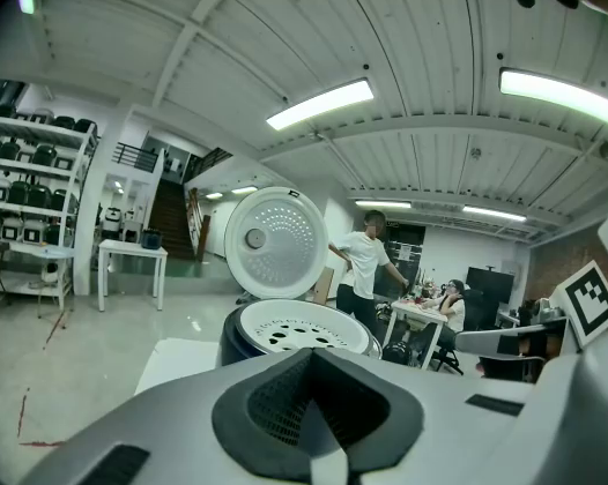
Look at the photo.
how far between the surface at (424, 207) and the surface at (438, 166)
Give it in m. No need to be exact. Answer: Roughly 1.6 m.
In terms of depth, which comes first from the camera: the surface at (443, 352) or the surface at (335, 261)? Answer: The surface at (443, 352).
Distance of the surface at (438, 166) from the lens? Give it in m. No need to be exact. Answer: Roughly 2.2 m.
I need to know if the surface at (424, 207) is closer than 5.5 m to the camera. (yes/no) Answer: Yes.
